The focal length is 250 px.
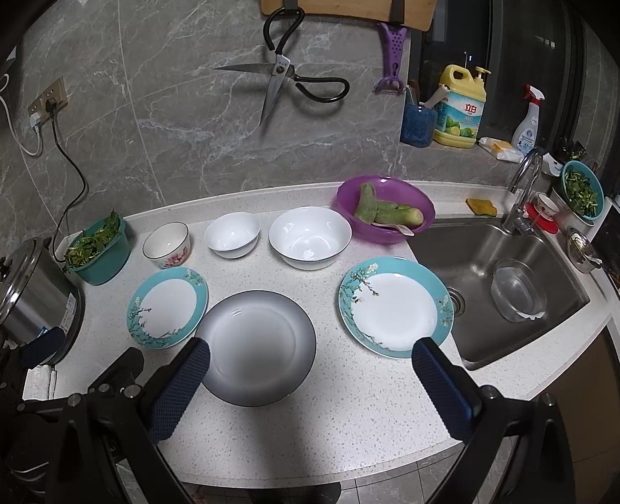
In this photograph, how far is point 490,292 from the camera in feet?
2.280

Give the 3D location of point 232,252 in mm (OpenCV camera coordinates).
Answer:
(-150, 0, 466)

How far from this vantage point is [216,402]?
0.304 meters

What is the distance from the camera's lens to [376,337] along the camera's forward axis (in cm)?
37.7

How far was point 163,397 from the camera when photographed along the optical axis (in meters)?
0.066

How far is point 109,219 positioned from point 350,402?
28.08 inches

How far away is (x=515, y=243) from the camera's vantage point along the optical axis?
0.661m

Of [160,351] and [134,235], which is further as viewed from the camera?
[134,235]

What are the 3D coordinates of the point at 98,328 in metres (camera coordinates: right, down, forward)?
(-0.469, 0.158, 0.379)

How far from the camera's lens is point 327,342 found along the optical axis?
1.240ft

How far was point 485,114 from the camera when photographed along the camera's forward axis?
1.793ft

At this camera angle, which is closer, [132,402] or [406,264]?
[132,402]

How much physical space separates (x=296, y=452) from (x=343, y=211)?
432mm

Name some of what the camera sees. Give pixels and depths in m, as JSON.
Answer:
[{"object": "grey-rimmed plate", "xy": [255, 347], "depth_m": 0.367}, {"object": "wall", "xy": [285, 83], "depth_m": 0.396}, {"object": "sink", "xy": [473, 258], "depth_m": 0.742}, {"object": "small floral bowl", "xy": [166, 245], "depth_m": 0.518}, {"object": "small white bowl", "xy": [232, 235], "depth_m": 0.546}, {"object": "large white bowl", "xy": [307, 237], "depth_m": 0.553}]

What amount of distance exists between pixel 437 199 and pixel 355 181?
293 millimetres

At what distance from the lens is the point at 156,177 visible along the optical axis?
503 millimetres

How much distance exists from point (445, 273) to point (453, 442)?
60.4 centimetres

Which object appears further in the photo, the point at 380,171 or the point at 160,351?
the point at 380,171
